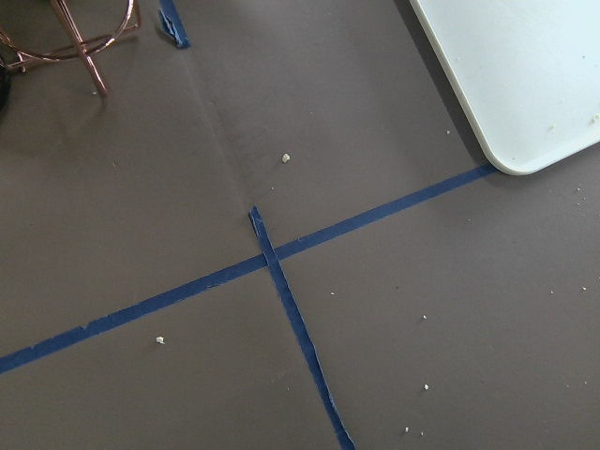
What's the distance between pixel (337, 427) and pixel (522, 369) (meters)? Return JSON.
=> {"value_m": 0.164}
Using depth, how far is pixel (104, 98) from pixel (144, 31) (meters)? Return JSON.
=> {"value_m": 0.063}
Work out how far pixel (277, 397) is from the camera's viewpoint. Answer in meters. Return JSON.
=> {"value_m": 0.310}
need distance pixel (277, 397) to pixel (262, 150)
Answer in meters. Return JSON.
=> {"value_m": 0.184}
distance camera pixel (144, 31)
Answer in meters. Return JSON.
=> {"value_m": 0.333}
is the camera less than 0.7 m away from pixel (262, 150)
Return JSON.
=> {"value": true}
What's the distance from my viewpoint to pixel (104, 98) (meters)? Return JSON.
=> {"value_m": 0.318}
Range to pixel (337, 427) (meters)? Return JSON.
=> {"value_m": 0.316}
